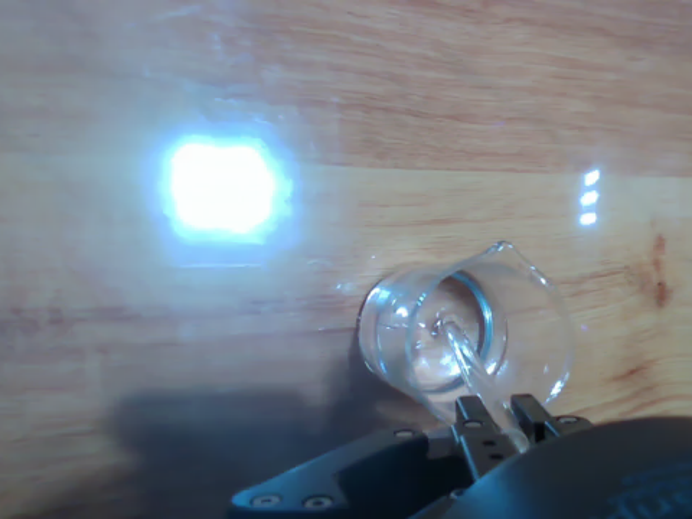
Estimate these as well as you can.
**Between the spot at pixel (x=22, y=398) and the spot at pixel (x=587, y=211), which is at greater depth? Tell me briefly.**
I'd go with the spot at pixel (x=587, y=211).

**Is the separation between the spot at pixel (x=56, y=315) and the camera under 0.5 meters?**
yes

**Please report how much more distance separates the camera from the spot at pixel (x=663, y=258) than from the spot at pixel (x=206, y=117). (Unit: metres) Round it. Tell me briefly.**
Approximately 0.07 meters.

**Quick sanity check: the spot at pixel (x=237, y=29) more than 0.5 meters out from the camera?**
no

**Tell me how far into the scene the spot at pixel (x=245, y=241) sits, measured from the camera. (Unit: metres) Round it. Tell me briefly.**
I'd estimate 0.39 meters.

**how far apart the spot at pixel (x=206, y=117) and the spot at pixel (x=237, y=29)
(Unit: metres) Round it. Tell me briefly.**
That's roughly 0.06 meters.

